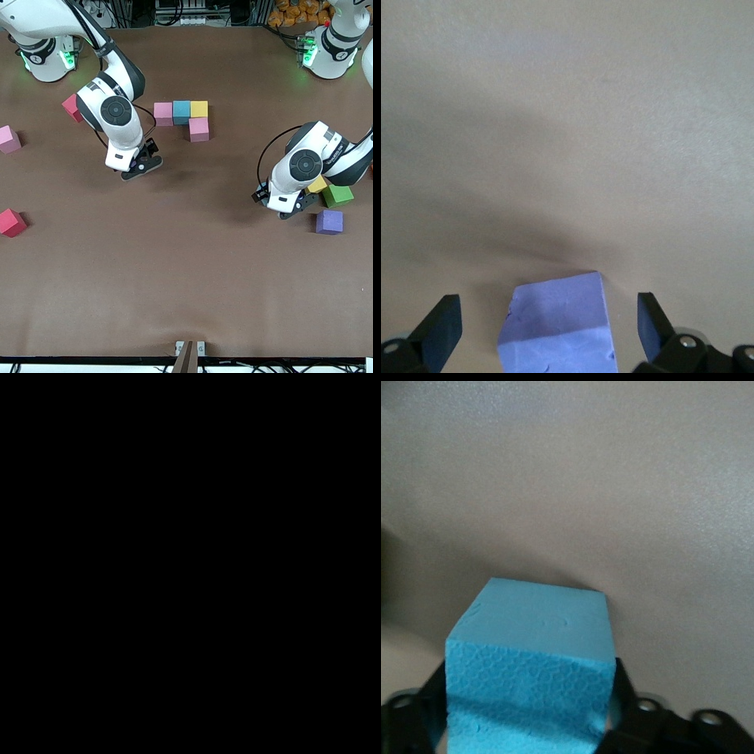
Let me know the depth of the light blue block at <528, 674>. Give it in m. Tell me briefly. 0.110 meters.
How much up-down offset separates the light blue block at <528, 674> from the TCP's approach line in the tool frame? Give it in m. Answer in a sentence. Shift 0.027 meters up to line up.
